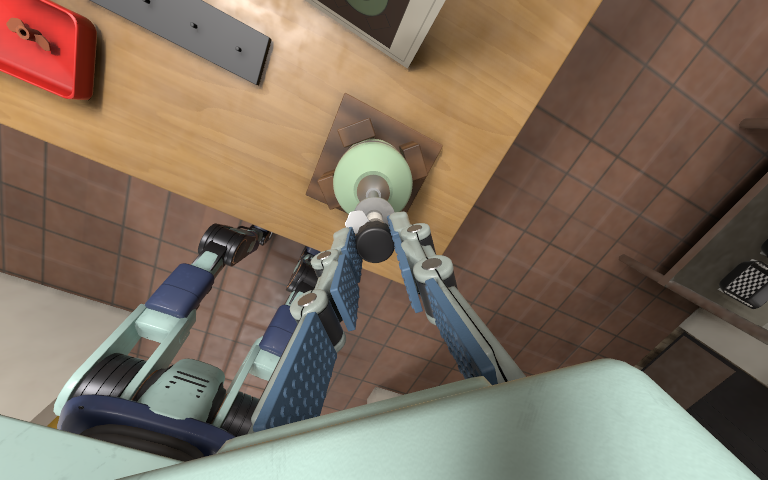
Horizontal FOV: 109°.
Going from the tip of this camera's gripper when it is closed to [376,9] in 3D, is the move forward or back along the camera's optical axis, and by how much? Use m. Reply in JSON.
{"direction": "forward", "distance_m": 0.148}

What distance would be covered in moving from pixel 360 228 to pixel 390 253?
2.5 centimetres

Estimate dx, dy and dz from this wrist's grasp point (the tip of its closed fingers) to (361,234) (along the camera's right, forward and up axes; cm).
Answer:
(-0.9, 0.1, 1.0)

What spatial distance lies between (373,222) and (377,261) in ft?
0.083

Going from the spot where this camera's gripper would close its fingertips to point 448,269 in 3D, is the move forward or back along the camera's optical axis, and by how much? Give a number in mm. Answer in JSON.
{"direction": "back", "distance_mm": 64}

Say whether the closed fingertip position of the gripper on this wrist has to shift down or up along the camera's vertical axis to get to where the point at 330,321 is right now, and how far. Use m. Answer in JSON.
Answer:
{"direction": "down", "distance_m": 0.028}

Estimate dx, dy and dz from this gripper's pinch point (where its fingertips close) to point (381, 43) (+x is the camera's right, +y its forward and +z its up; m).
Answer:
(0.002, 0.189, 0.260)

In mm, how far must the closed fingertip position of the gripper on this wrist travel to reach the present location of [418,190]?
291

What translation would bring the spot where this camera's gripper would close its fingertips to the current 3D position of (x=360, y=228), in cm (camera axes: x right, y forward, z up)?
(-1.0, 1.0, 1.4)

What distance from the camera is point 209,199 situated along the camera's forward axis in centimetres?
44.5

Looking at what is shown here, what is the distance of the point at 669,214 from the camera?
4.359 ft

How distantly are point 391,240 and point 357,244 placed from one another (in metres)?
0.021

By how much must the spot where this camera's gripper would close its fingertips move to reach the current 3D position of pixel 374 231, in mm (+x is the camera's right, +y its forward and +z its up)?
(-1, 1, 11)

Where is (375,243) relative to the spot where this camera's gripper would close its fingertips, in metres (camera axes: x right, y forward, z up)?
(0.000, 0.004, 0.004)

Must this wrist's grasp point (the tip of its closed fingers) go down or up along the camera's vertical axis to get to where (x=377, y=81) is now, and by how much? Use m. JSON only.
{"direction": "up", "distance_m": 0.228}

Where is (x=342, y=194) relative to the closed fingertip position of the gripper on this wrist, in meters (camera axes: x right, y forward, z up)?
(-0.043, 0.153, 0.059)

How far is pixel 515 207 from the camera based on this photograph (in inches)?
50.41

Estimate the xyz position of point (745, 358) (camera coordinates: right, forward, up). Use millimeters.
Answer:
(1747, 1343, -573)

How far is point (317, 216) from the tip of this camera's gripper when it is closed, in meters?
0.316

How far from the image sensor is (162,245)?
128.0 centimetres
